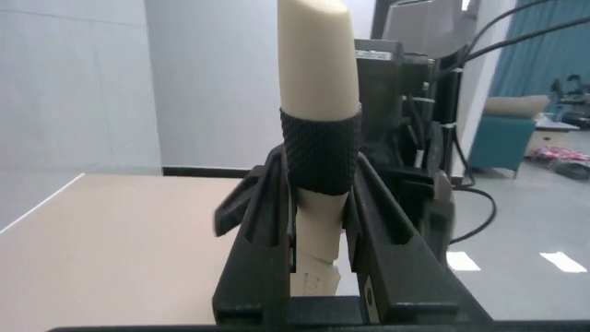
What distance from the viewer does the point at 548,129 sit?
126.12 inches

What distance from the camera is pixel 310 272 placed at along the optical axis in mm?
115

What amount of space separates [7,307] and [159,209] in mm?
292

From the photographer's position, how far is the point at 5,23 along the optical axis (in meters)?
0.542

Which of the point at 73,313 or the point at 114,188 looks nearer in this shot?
the point at 73,313

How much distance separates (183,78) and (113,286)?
1.523 meters

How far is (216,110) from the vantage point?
1.911 meters

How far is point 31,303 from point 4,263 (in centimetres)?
12.2

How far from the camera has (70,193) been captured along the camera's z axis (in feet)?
2.227

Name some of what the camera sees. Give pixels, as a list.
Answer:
- handle [317, 64]

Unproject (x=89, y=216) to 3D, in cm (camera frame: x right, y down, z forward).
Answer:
(-41.8, 9.6, 60.6)

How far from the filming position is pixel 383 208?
81mm

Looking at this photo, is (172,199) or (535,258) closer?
(172,199)

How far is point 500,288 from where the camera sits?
4.992ft

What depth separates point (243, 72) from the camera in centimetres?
182.5

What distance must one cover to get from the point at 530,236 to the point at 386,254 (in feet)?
8.688

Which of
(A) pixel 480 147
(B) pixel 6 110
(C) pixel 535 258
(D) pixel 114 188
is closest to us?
(B) pixel 6 110

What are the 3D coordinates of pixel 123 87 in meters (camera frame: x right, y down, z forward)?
(-0.583, -0.285, 1.019)
